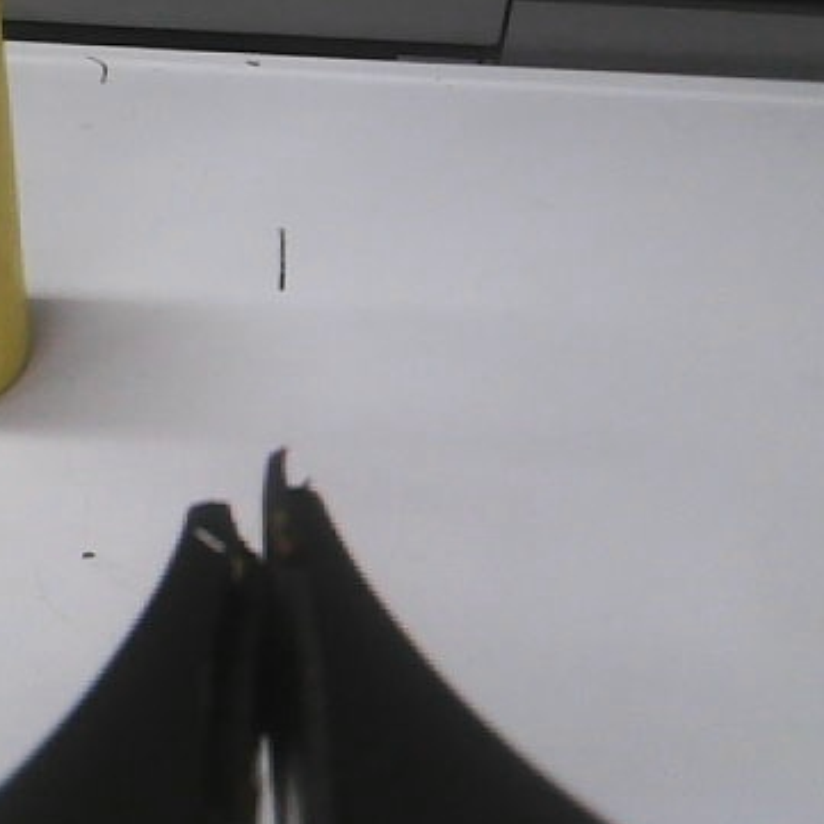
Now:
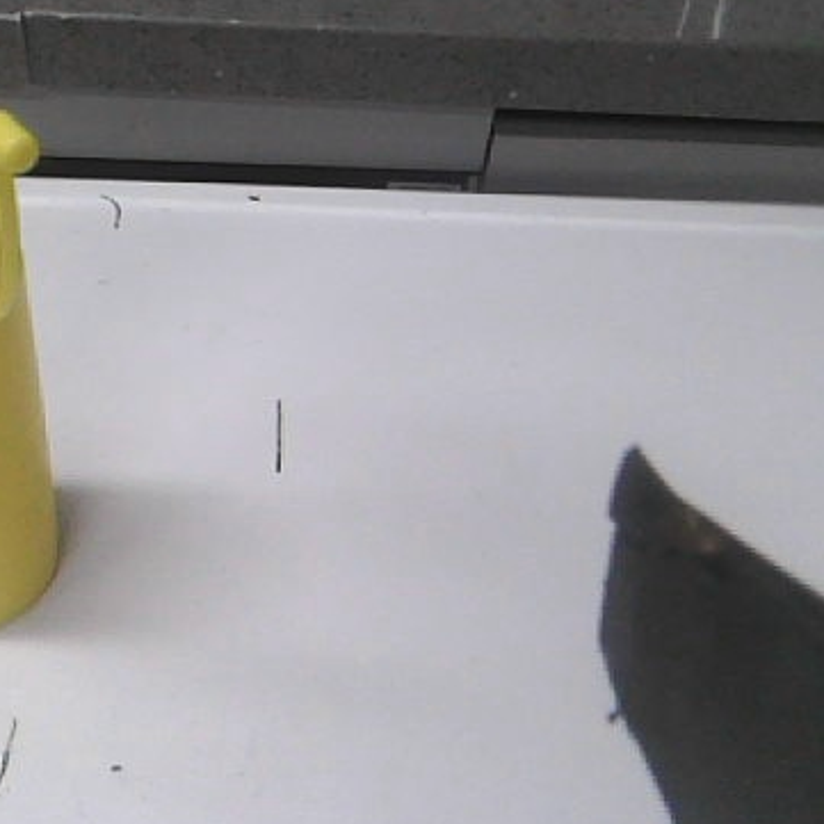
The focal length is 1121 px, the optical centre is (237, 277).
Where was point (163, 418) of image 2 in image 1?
[150, 242]
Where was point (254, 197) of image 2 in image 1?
[254, 63]
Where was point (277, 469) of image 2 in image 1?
[279, 287]
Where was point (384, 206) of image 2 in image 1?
[394, 73]
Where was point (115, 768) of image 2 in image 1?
[87, 554]
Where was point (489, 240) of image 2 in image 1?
[509, 104]
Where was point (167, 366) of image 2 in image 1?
[156, 198]
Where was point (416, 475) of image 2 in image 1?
[436, 298]
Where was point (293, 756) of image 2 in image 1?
hidden
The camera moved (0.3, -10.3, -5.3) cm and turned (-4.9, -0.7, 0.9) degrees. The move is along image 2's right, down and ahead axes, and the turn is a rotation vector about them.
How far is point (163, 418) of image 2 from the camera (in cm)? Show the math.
Match in image 1: (150, 242)
Lens distortion: small
With the camera's turn undone = (150, 242) rotated by (4.9, 0.7, -0.9) degrees = (162, 147)
Disparity in y = 147 − 418 = -271 px
Pixels from centre = 147 − 277 = -130 px
Depth = (focal length × move down − pixels from centre × move ahead) ÷ disparity = (1121 × (-10.3) − (-130) × (-5.3)) ÷ (-271) = (-11546.3 − 689) ÷ (-271) = -12235.3 ÷ (-271) = 45.1 cm
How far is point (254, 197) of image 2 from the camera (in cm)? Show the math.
Match in image 1: (254, 63)
Lens distortion: small
With the camera's turn undone = (254, 63) rotated by (4.9, 0.7, -0.9) degrees = (264, -39)
Disparity in y = -39 − 197 = -236 px
Pixels from centre = -39 − 277 = -316 px
Depth = (focal length × move down − pixels from centre × move ahead) ÷ disparity = (1121 × (-10.3) − (-316) × (-5.3)) ÷ (-236) = (-11546.3 − 1674.8) ÷ (-236) = -13221.1 ÷ (-236) = 56.0 cm
